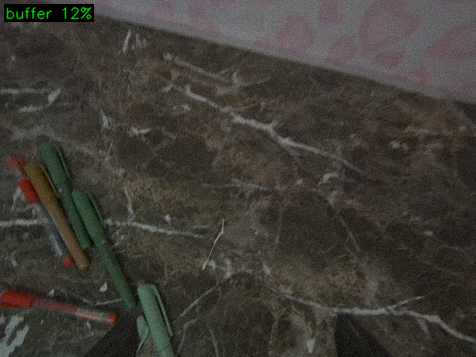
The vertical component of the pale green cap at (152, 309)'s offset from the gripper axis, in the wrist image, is 0.130 m down.
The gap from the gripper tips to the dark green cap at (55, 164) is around 0.292 m.
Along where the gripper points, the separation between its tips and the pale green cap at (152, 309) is 0.089 m.
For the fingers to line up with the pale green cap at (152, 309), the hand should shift 0.087 m left.
